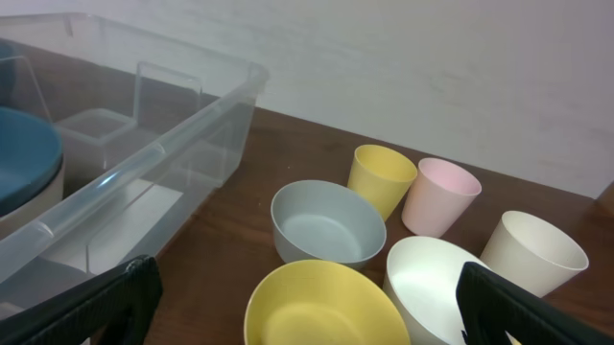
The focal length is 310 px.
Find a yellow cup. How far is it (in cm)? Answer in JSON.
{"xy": [380, 176], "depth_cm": 33.3}
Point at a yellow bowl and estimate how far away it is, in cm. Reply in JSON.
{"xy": [318, 305], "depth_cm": 26.9}
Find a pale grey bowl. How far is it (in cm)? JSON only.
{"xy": [329, 229], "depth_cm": 36.2}
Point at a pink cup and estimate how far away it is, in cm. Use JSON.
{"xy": [444, 190], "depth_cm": 34.1}
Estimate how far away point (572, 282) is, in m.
0.389
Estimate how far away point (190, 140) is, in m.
0.223
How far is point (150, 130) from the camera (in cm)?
44.4
